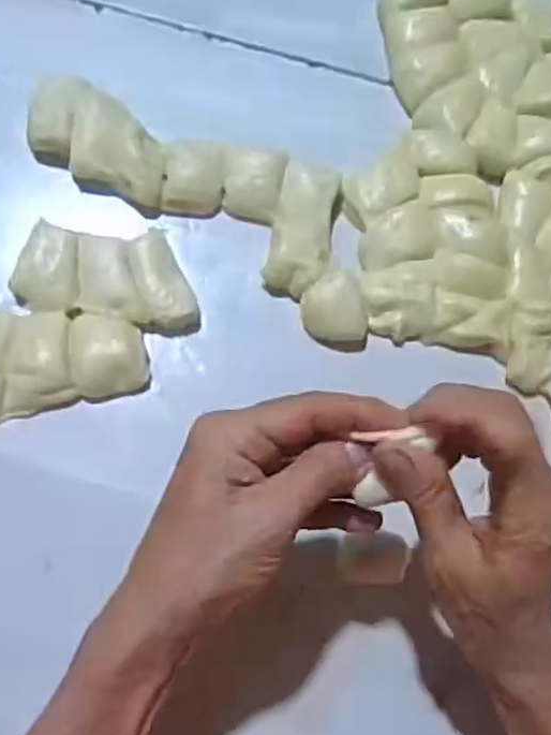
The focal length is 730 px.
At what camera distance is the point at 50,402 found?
1.418 ft

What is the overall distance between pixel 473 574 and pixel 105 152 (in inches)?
12.84

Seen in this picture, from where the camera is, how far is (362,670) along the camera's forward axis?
0.41 meters

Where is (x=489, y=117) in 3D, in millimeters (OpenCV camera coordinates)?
(141, -161, 493)

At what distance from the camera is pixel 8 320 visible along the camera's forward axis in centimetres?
43.4

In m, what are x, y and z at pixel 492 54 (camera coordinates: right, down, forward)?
(0.145, -0.205, 0.504)

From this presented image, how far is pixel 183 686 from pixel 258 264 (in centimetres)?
27.6

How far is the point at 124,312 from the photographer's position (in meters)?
0.44

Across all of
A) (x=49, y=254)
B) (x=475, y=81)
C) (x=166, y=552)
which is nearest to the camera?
(x=166, y=552)

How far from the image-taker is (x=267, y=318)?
0.46m

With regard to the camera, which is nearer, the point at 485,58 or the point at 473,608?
the point at 473,608

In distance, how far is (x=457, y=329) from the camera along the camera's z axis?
1.514ft

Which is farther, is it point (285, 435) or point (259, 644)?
point (259, 644)

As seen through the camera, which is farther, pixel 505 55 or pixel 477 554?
pixel 505 55

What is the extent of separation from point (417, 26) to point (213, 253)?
20.8cm

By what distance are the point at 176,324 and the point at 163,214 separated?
0.07 metres

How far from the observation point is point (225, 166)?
0.47m

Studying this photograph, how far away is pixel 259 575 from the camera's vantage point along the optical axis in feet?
0.94

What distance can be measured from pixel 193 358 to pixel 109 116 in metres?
0.15

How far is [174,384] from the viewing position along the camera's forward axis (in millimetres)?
451

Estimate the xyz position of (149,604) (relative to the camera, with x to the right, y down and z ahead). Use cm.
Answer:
(-4.9, 9.4, 28.5)

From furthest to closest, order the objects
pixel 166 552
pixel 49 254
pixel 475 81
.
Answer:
pixel 475 81
pixel 49 254
pixel 166 552

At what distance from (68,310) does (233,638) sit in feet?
0.75
